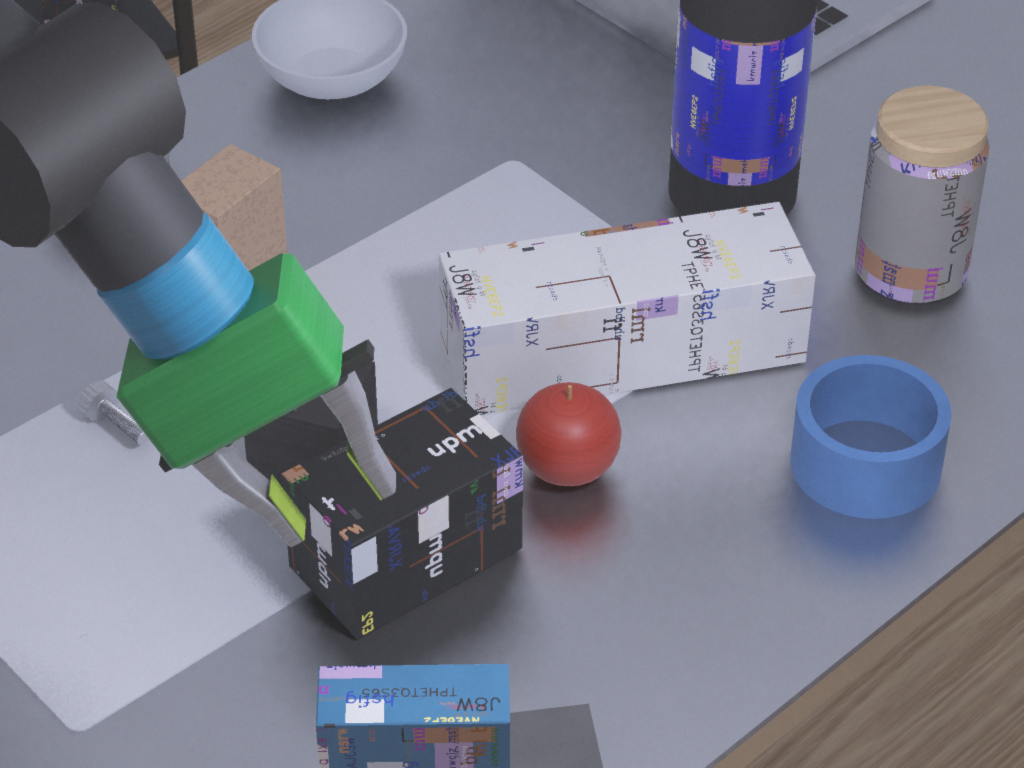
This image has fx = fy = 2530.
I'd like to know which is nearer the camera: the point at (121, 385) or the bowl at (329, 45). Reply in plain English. the point at (121, 385)
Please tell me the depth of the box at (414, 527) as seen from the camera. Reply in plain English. It's 4.6 feet away.
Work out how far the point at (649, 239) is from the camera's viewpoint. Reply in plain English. I'd estimate 5.2 feet.
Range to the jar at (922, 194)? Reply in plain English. Approximately 5.2 feet.
